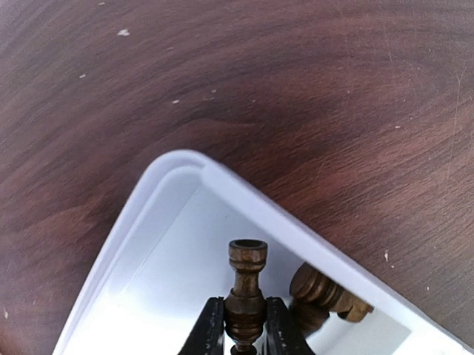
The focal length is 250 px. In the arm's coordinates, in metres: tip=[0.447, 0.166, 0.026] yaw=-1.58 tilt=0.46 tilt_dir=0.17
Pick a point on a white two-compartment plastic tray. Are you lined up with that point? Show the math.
White two-compartment plastic tray: at (161, 262)
Where the gripper would land: (244, 309)
Gap right in the image ~ -0.036 m
Gap up in the image ~ 0.017 m
Image right, in the arm's axes = (cos(yaw), sin(yaw)) = (cos(-1.58), sin(-1.58)) = (-0.009, -1.000)
Image up, in the arm's axes = (-sin(yaw), cos(yaw)) = (1.000, -0.009)
Move = gap right * image right + gap up * image up = -0.036 * (-0.009, -1.000) + 0.017 * (1.000, -0.009) = (0.017, 0.036) m
New position = tip + move = (0.447, 0.166) + (0.017, 0.036) = (0.464, 0.202) m
Length of the move = sqrt(0.017**2 + 0.036**2) = 0.040 m
Lined up (within 0.02 m)? 0.040 >= 0.02, so no
